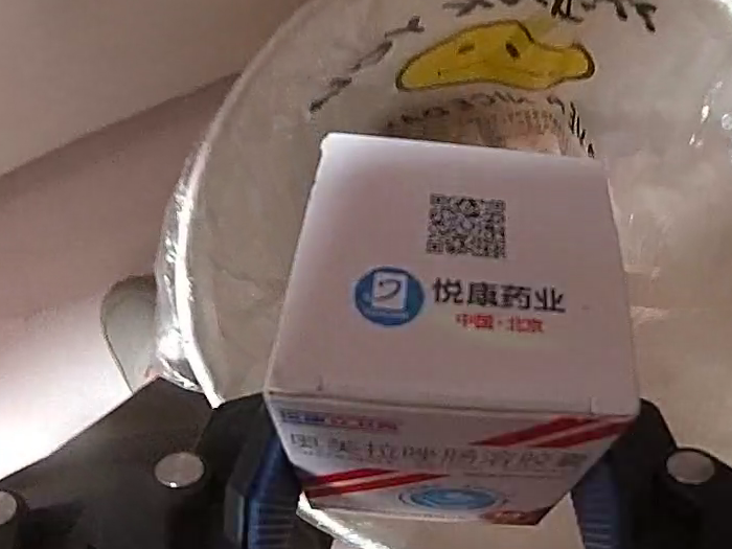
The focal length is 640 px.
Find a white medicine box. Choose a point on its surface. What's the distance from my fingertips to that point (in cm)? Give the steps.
Where the fingertips would meet: at (440, 357), depth ≈ 13.1 cm
White medicine box: at (454, 370), depth ≈ 6.9 cm
Forward = object depth - fingertip depth = 6.9 - 13.1 = -6.2 cm
Right of the fingertips ≈ 0.2 cm
Down from the fingertips ≈ -1.5 cm
Distance = sqrt(forward^2 + right^2 + down^2) = sqrt((-6.2)^2 + 0.2^2 + (-1.5)^2) = 6.4 cm
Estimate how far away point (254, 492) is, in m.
0.073
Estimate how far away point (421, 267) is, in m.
0.078
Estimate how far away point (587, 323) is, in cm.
7.5
